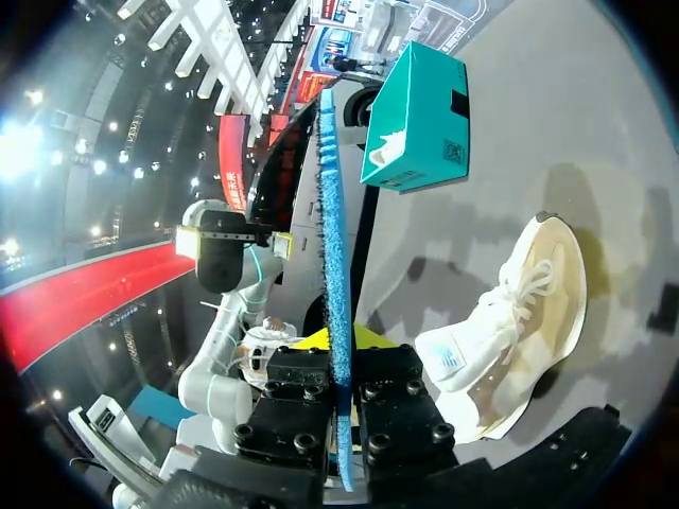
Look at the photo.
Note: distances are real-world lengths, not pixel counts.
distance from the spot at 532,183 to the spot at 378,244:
0.695 metres
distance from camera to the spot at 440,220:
0.458 metres
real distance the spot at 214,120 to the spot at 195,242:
6.655 metres
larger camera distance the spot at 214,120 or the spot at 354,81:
The spot at 214,120
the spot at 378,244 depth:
0.895 metres
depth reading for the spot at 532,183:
0.214 metres
